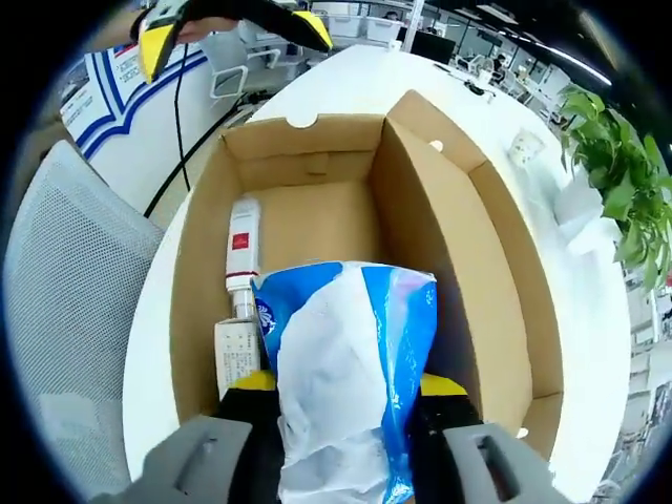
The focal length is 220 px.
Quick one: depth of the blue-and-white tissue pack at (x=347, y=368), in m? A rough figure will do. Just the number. 0.07
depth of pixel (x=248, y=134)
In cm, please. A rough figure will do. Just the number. 15
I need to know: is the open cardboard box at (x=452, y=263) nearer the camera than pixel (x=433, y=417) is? Nope
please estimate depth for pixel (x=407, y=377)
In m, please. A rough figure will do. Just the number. 0.08
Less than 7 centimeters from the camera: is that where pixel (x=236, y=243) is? Nope
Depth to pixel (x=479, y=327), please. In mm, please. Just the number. 107
